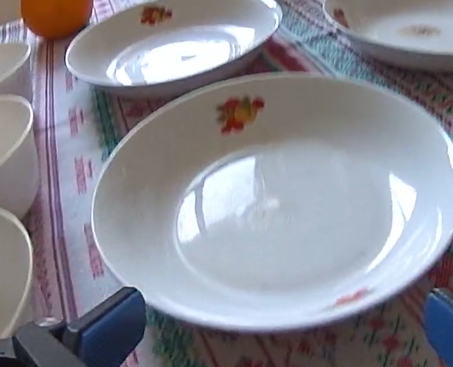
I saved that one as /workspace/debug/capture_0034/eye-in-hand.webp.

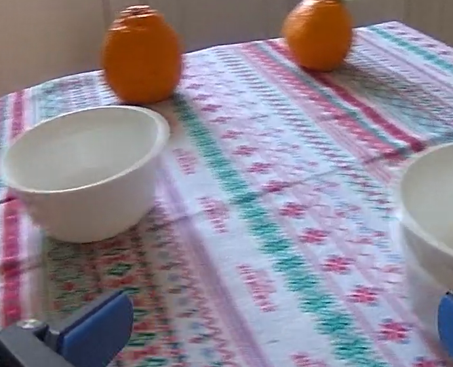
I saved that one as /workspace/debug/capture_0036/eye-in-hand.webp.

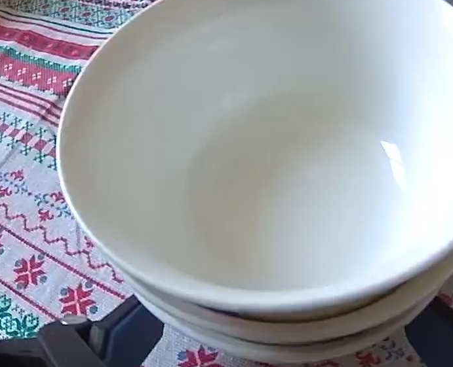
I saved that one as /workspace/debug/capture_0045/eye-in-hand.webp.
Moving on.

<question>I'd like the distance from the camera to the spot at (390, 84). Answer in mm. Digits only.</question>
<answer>138</answer>
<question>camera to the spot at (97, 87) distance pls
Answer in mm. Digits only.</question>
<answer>133</answer>
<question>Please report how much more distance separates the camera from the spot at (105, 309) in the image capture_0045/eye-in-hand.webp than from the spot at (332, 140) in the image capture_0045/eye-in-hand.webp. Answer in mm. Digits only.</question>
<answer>33</answer>
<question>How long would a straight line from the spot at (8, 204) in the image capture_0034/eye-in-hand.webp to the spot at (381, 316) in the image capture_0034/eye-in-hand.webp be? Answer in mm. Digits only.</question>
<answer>204</answer>
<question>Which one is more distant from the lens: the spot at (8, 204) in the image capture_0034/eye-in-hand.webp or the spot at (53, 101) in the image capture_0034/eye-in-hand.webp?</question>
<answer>spot at (53, 101) in the image capture_0034/eye-in-hand.webp</answer>
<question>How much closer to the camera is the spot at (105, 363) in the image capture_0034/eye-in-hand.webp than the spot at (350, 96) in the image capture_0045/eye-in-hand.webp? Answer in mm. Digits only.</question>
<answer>33</answer>
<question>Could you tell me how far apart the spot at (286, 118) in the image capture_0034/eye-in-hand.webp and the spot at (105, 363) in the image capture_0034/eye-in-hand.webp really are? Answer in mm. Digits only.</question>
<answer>214</answer>
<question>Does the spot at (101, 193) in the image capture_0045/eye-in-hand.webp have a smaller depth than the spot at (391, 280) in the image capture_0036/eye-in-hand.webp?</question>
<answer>yes</answer>
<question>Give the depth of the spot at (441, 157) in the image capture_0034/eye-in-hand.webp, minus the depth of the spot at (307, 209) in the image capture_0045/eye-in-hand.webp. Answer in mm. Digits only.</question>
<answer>87</answer>
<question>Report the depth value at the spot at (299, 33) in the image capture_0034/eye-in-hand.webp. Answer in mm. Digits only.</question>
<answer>423</answer>
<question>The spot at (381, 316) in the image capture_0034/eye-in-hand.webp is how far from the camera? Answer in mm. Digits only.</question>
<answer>196</answer>
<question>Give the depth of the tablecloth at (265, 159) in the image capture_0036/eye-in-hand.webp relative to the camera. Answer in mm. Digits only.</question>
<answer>372</answer>
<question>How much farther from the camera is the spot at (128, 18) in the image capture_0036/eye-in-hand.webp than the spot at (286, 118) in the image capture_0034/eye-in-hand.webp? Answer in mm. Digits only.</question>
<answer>128</answer>
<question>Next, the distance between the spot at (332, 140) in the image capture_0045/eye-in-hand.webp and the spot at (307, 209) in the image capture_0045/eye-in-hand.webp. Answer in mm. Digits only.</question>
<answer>25</answer>
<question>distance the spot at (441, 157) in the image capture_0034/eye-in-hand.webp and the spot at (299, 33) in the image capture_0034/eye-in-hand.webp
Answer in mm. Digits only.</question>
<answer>234</answer>
